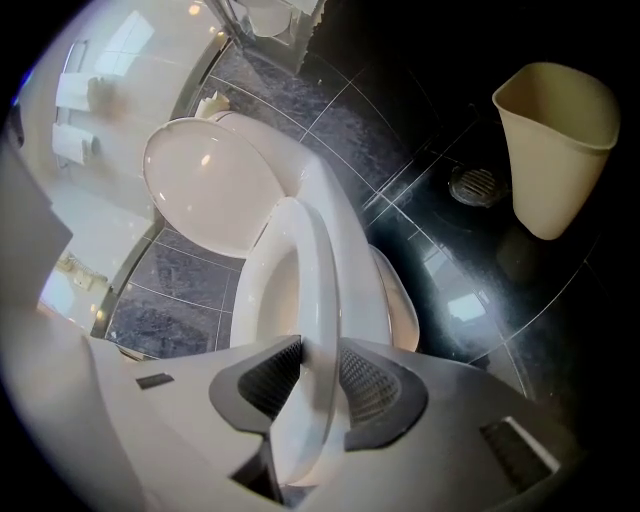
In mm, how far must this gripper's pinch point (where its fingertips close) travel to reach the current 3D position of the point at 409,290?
432

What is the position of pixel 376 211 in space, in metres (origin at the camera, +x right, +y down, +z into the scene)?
(0.247, -0.221, 0.635)

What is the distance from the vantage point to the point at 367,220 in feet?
2.169

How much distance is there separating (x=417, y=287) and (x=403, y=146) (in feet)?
1.868

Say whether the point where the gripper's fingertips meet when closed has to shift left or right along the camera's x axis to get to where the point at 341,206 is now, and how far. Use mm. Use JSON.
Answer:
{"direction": "right", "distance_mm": 33}

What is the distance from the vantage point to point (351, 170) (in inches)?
22.10

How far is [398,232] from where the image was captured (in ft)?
1.709

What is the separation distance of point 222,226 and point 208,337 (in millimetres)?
423

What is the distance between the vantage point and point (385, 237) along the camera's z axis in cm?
56.1

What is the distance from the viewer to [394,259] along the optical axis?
1.652ft

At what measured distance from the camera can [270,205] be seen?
33.9 centimetres

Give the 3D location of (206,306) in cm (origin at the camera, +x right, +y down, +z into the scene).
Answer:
(-47.3, 18.8, 52.2)

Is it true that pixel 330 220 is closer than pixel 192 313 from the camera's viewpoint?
Yes

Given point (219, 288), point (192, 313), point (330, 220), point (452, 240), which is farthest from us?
point (219, 288)

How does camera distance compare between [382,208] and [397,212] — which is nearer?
[397,212]

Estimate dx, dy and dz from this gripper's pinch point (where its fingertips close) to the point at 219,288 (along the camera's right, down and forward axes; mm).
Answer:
(-456, 72, 501)

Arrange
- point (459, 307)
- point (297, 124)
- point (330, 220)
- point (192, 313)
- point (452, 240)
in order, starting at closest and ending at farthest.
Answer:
1. point (330, 220)
2. point (459, 307)
3. point (452, 240)
4. point (297, 124)
5. point (192, 313)

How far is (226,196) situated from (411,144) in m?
0.723

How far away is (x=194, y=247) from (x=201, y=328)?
405mm

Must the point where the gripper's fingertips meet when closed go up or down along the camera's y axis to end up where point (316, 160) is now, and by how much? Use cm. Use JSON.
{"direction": "up", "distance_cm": 31.6}

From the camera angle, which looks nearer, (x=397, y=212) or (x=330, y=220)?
(x=330, y=220)

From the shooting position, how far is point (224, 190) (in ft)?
1.035

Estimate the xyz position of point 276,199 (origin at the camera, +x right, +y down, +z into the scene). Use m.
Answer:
(-0.104, -0.143, 0.329)

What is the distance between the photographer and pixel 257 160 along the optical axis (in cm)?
27.2

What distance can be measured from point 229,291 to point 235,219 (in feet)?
1.375

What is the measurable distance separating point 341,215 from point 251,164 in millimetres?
257

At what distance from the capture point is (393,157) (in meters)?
0.532
